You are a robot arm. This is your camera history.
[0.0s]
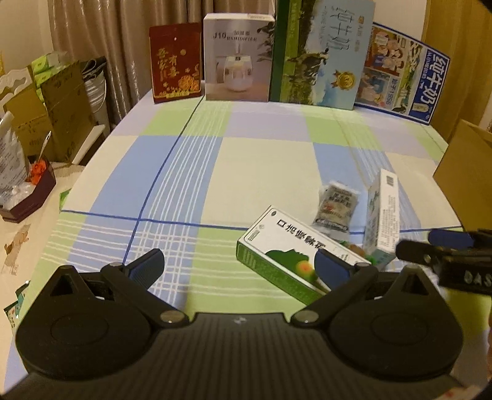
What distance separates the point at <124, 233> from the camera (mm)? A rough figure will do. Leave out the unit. 231
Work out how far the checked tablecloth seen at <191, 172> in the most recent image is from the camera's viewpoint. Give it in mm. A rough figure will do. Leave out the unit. 301
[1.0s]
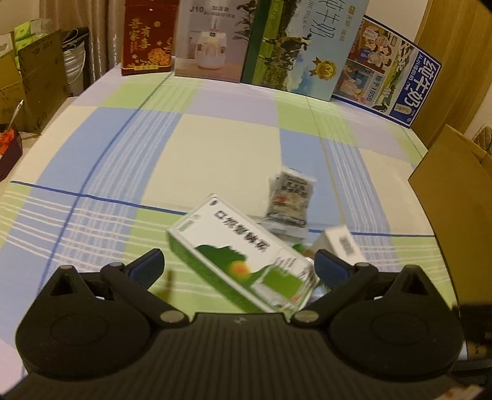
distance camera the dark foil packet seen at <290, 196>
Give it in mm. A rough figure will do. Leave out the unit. 220
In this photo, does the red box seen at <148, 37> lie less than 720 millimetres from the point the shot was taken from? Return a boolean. True
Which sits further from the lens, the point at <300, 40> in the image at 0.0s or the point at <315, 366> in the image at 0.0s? point at <300, 40> in the image at 0.0s
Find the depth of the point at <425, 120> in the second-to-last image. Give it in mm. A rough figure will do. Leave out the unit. 471
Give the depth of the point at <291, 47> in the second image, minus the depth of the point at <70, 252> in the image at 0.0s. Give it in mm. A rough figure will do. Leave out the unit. 158
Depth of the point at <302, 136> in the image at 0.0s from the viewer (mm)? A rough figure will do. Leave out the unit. 373
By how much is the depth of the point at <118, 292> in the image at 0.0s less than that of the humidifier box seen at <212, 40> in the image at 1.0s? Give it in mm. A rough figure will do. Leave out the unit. 281
